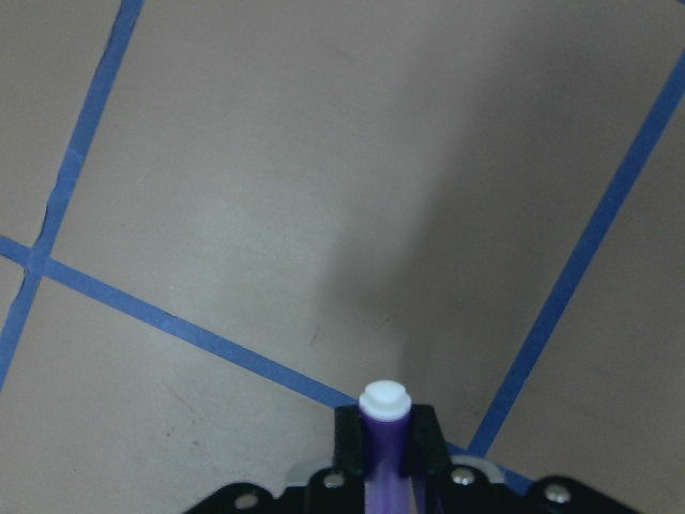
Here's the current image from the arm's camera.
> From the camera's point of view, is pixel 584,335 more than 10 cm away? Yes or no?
yes
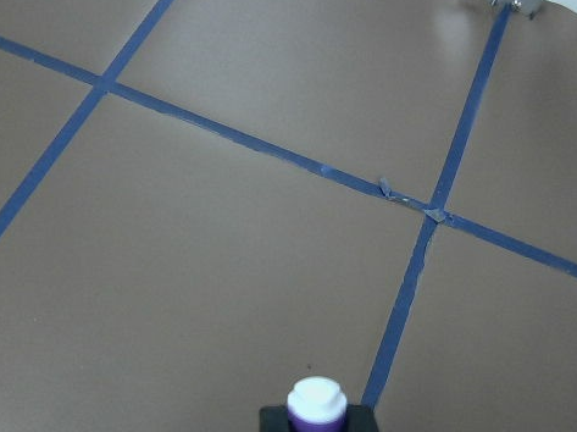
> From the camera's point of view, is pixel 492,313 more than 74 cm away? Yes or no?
no
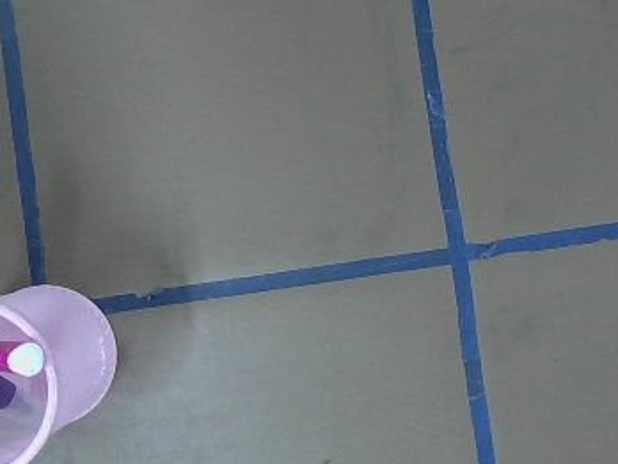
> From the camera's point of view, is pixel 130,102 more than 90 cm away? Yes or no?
no
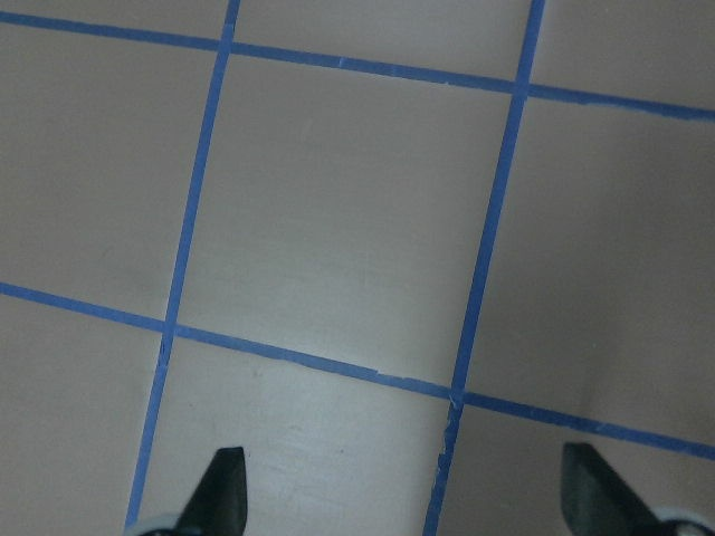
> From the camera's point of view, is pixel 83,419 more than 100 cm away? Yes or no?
no
